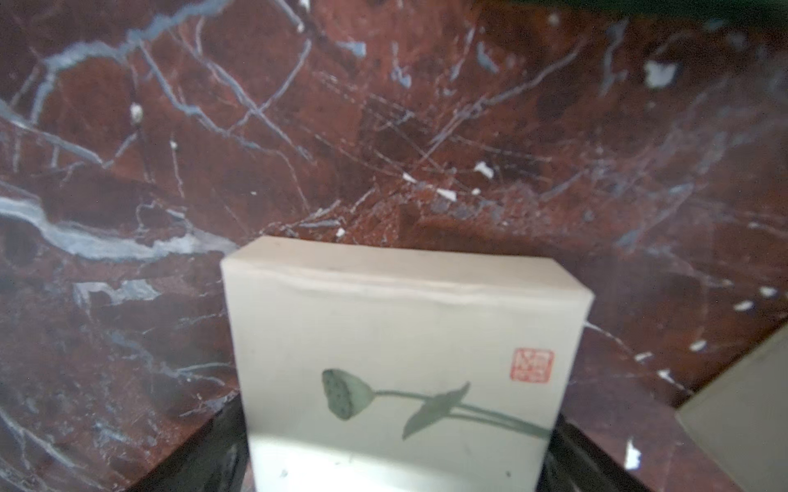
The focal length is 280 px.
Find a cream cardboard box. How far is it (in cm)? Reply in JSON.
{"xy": [406, 356], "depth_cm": 7.0}
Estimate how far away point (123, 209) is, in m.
0.092
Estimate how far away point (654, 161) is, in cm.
6.9
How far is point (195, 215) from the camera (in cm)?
8.9
